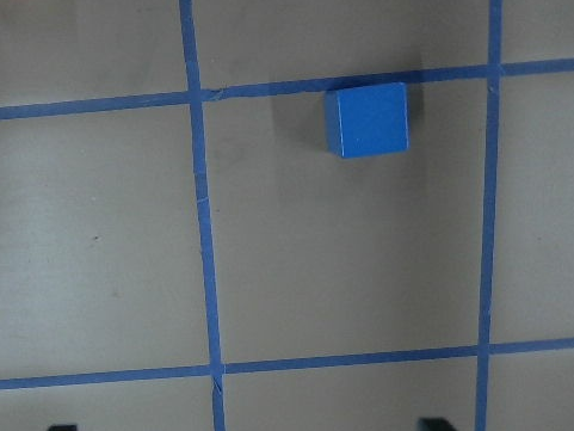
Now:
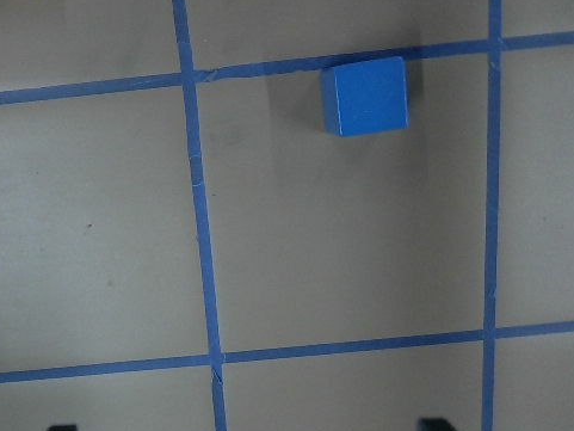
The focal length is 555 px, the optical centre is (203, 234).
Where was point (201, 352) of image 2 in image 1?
[202, 363]
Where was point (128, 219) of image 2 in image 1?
[133, 232]
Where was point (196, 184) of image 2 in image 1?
[200, 199]
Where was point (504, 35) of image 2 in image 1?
[503, 61]
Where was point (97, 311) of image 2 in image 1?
[101, 321]
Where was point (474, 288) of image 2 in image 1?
[469, 305]
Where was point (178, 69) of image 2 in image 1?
[185, 88]
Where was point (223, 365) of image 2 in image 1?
[224, 376]
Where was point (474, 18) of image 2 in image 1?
[474, 44]
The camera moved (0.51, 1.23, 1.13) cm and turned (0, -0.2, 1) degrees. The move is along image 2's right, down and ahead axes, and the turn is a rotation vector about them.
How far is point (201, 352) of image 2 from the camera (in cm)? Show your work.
Same point in image 1: (202, 363)
Lens distortion: small
Corrected for the turn = (202, 363) rotated by (0, 0.2, -1) degrees = (206, 363)
Disparity in y = 363 − 352 = 11 px
Pixels from centre = 363 − 234 = 129 px
Depth = (focal length × move down − pixels from centre × move ahead) ÷ disparity = (555 × 1.23 − 129 × 1.13) ÷ 11 = (682.65 − 145.77) ÷ 11 = 536.88 ÷ 11 = 48.8 cm
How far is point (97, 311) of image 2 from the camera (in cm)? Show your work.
Same point in image 1: (101, 321)
Lens distortion: small
Corrected for the turn = (101, 321) rotated by (0, 0.2, -1) degrees = (105, 323)
Disparity in y = 323 − 311 = 12 px
Pixels from centre = 323 − 234 = 89 px
Depth = (focal length × move down − pixels from centre × move ahead) ÷ disparity = (555 × 1.23 − 89 × 1.13) ÷ 12 = (682.65 − 100.57) ÷ 12 = 582.08 ÷ 12 = 48.5 cm
